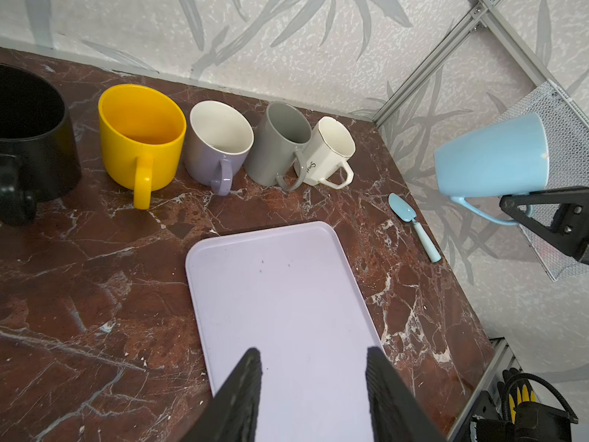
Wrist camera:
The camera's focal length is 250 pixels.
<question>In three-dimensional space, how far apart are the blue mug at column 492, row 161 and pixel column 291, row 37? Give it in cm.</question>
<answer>About 44.7 centimetres apart.</answer>
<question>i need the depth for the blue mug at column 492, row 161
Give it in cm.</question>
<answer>Roughly 25.9 centimetres from the viewpoint.</answer>
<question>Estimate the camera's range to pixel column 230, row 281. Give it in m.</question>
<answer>Roughly 0.352 metres.</answer>
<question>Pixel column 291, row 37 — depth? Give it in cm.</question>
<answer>It's 51.1 centimetres away.</answer>
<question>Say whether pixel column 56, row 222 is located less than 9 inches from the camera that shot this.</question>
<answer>No</answer>
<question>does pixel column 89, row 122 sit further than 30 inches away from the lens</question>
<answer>No</answer>
